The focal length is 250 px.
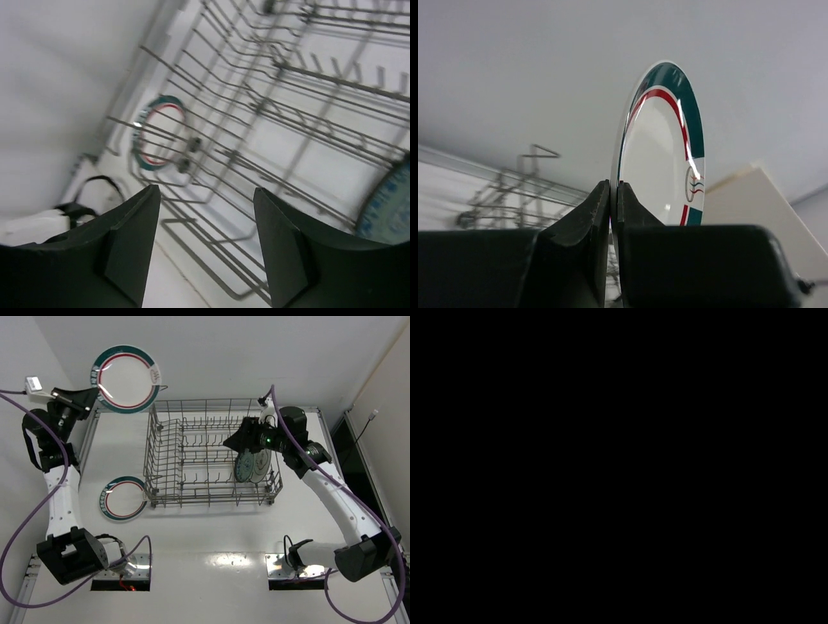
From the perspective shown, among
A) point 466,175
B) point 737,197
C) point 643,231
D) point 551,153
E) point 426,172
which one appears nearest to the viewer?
point 643,231

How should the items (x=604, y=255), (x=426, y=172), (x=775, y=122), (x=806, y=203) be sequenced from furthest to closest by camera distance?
(x=806, y=203)
(x=775, y=122)
(x=426, y=172)
(x=604, y=255)

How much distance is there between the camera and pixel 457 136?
56.8cm

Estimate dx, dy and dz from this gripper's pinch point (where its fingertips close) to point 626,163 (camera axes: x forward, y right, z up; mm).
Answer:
(36, 8, 11)

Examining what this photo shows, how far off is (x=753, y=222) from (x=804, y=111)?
496 millimetres

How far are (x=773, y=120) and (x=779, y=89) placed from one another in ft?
0.577

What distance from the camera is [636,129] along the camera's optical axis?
19.5 centimetres

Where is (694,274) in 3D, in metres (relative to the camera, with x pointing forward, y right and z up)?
(0.030, 0.008, -0.014)

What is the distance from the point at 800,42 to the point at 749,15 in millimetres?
219

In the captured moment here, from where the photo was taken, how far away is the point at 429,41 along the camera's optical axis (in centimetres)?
41.5

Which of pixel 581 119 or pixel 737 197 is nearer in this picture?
pixel 581 119

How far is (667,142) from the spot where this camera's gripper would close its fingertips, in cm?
10.3

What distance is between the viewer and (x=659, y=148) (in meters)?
0.228

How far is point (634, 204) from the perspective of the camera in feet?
0.334

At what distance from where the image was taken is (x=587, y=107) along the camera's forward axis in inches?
24.80

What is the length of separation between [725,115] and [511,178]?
0.678 m

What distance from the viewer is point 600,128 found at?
0.701 m

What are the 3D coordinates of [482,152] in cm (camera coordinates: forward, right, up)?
(62.4, -35.6, 0.4)

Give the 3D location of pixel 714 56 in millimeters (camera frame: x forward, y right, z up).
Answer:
(620, 221, 241)

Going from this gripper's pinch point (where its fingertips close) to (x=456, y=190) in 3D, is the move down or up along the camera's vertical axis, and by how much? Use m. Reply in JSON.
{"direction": "down", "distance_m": 0.059}

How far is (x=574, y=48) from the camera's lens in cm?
50.4

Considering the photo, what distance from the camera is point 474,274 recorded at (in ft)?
0.098

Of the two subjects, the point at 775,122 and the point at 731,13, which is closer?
the point at 731,13

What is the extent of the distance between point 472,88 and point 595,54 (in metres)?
0.257

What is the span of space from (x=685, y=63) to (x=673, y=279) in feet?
2.114

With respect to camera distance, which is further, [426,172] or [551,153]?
[551,153]

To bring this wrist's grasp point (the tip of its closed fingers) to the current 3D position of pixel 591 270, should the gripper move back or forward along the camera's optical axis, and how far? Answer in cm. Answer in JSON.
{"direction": "back", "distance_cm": 8.4}
